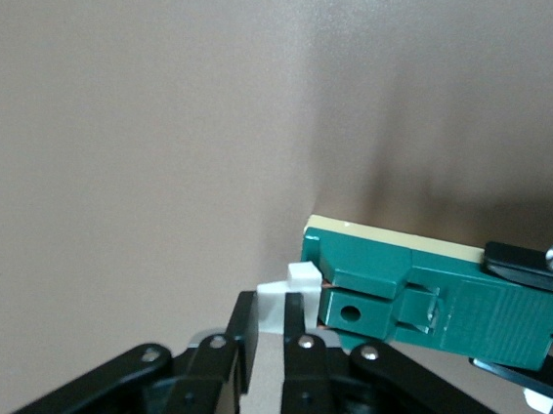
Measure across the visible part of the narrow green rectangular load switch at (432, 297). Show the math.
True size: about 5.0 cm
Endpoints: (423, 346), (444, 241)
Size in the image = sqrt((444 - 423)^2 + (346 - 241)^2) = 107 px
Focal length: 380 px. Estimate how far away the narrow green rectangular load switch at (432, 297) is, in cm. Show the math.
Depth = focal length * true size / size in the image = 380 * 5.0 / 107 = 17.8 cm
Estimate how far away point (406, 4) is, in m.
0.165
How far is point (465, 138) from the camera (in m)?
0.176
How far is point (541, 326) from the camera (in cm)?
16.3
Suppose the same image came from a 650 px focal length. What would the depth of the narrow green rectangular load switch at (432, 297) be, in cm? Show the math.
Depth = focal length * true size / size in the image = 650 * 5.0 / 107 = 30.4 cm
